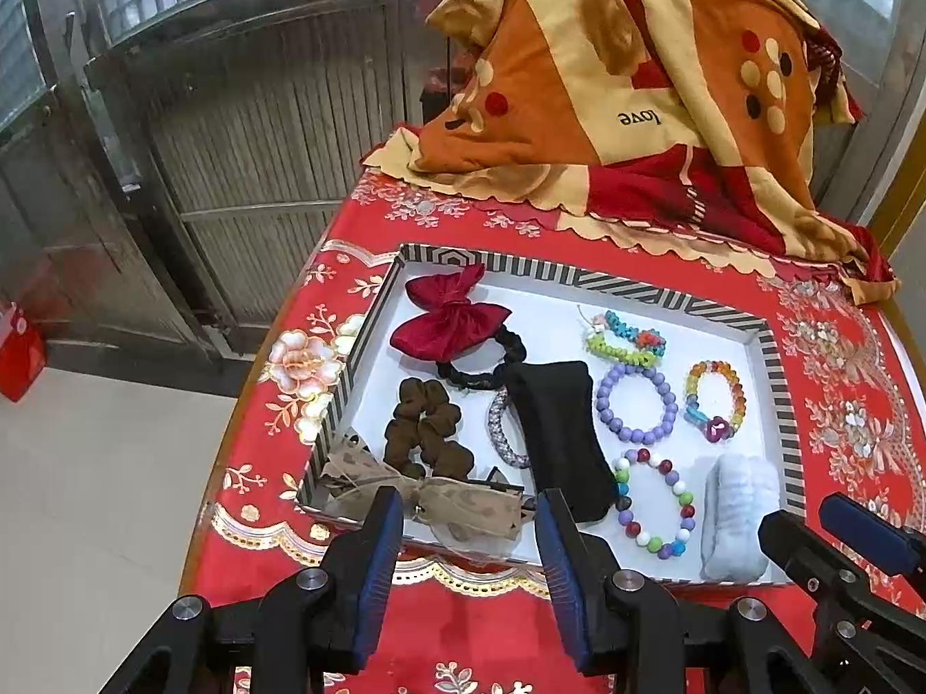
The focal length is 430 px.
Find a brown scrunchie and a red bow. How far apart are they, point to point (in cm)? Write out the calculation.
Brown scrunchie: pixel (408, 432), depth: about 26.5 cm
Red bow: pixel (455, 323), depth: about 29.3 cm
Gap across the image: about 7.9 cm
Depth gap = 29.3 - 26.5 = 2.8 cm
Distance = sqrt(gap across the image^2 + depth gap^2) = sqrt(7.9^2 + 2.8^2) = 8.4 cm
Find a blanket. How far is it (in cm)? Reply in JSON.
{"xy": [642, 90], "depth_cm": 39.2}
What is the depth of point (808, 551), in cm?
10.6
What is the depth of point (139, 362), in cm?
128.6
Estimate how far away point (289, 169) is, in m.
0.717
